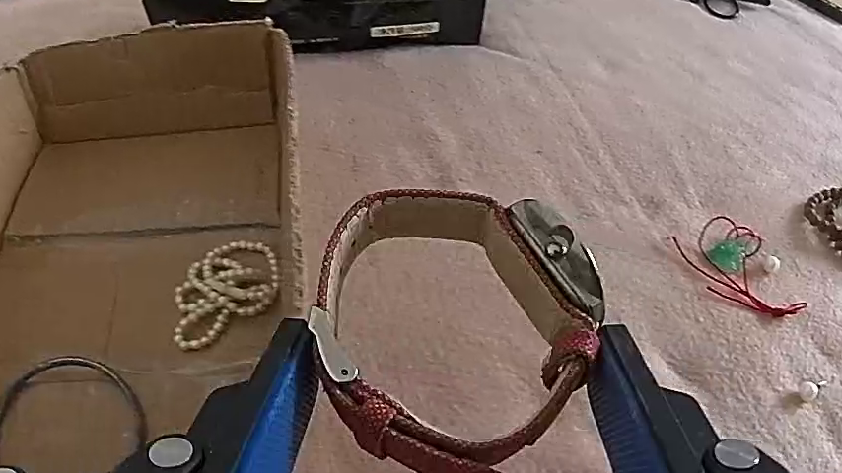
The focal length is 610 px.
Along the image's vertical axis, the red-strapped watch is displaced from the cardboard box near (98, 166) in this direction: down.
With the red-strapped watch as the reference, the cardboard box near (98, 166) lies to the left in the picture.
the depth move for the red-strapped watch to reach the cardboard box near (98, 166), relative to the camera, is farther
